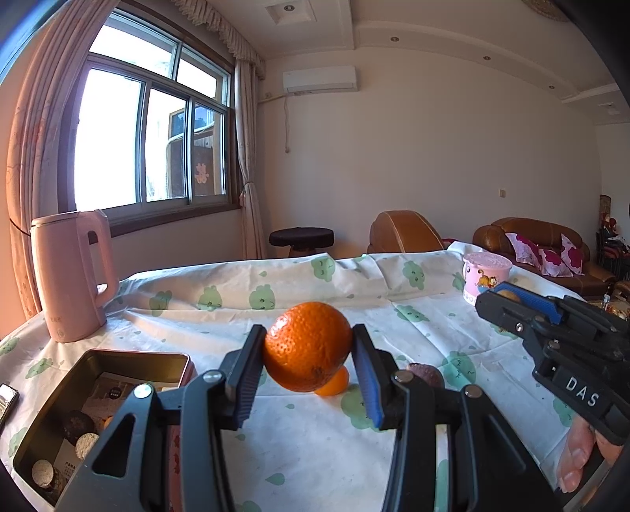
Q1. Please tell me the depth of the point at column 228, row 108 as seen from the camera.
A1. 194 cm

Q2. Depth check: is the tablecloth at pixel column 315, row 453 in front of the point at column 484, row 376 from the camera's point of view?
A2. yep

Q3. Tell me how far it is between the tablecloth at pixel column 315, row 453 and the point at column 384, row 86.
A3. 289 cm

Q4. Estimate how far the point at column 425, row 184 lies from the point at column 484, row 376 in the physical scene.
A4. 247 cm

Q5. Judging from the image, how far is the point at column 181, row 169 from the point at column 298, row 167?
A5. 125 cm

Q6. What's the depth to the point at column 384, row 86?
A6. 194 cm

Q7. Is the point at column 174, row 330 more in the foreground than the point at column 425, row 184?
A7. yep

